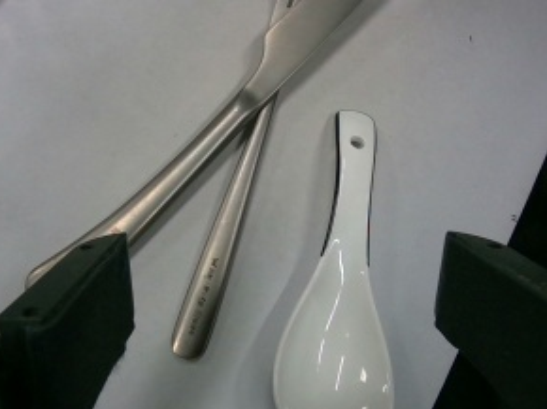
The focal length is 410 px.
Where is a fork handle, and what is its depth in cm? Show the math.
Location: (225, 247)
Opposite edges: (184, 356), (268, 104)
Size in pixels = √((268 − 184)² + (356 − 104)²) = 266 px
Physical size ≈ 10.7 cm
Depth = focal length × physical size ÷ size in pixels = 410 × 10.7 ÷ 266 = 16.5 cm
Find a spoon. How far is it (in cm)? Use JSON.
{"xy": [338, 347], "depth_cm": 14.7}
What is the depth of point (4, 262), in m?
0.152
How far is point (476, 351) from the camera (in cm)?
8.6
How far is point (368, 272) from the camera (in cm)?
15.4
